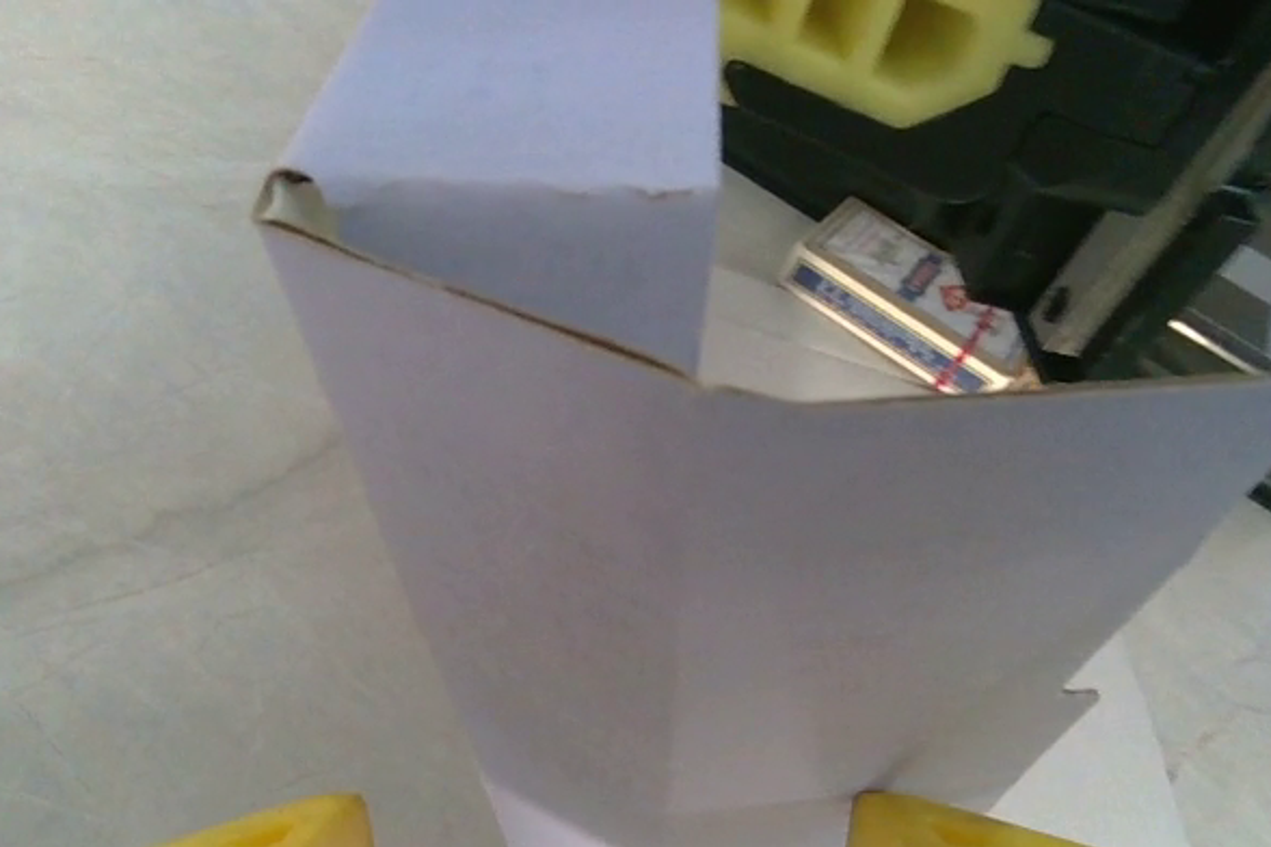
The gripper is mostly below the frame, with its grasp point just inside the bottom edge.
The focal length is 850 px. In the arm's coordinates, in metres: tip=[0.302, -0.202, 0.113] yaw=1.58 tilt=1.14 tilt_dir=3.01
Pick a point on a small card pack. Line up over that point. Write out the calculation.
Small card pack: pixel (908, 292)
Spot straight below the gripper: (611, 842)
Gap right in the image ≈ 0.138 m
Gap up in the image ≈ 0.229 m
Image right, in the arm's axes = (cos(yaw), sin(yaw)) = (cos(1.58), sin(1.58)) = (-0.009, 1.000)
Image up, in the arm's axes = (-sin(yaw), cos(yaw)) = (-1.000, -0.009)
Move = gap right × image right + gap up × image up = 0.138 × (-0.009, 1.000) + 0.229 × (-1.000, -0.009) = (-0.230, 0.136) m
Target = tip + move = (0.302, -0.202) + (-0.230, 0.136) = (0.072, -0.066) m
Length of the move = √((-0.230)² + 0.136²) = 0.267 m
Already lined up (within 0.02 m)? 0.267 ≥ 0.02, so no
